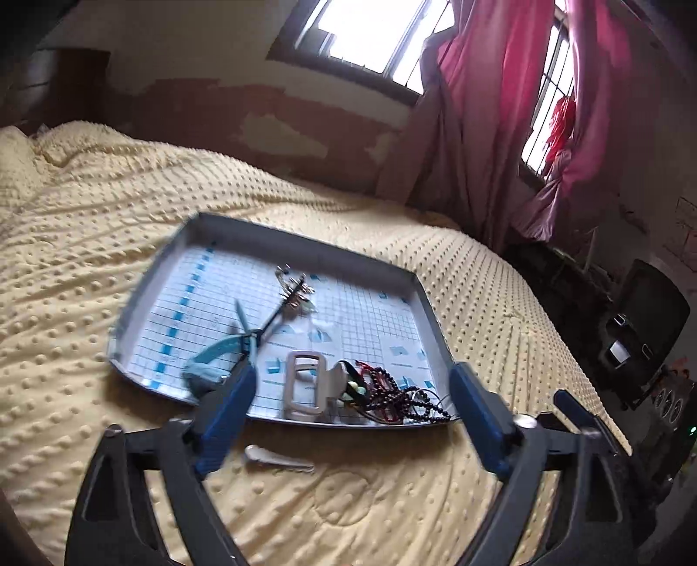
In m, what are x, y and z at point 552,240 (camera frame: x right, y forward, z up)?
(1.001, 1.027, 0.262)

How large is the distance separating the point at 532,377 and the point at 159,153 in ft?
2.808

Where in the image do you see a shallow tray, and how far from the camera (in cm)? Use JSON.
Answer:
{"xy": [426, 309], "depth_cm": 37.7}

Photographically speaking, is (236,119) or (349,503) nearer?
(349,503)

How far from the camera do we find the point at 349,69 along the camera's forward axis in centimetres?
77.7

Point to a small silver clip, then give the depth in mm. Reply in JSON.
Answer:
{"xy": [275, 459], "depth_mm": 167}

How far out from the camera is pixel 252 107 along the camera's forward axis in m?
0.823

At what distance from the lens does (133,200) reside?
0.965 ft

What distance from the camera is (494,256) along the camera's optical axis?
0.701 m

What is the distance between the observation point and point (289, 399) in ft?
0.640

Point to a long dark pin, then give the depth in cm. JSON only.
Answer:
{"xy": [269, 321], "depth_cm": 26.2}

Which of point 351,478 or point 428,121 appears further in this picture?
point 428,121

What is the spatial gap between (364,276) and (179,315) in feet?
0.866

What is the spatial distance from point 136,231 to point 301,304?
246mm

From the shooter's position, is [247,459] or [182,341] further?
[182,341]

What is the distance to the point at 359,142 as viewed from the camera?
3.130 ft

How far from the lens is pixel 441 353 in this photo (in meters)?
0.324

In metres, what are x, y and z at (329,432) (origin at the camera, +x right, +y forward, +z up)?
(-0.018, 0.210, -0.120)

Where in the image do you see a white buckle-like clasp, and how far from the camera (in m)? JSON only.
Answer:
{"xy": [303, 383], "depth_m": 0.238}

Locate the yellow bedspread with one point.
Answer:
(109, 227)

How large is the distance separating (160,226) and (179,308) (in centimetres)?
15.3

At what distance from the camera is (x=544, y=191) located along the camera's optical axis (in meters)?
1.074
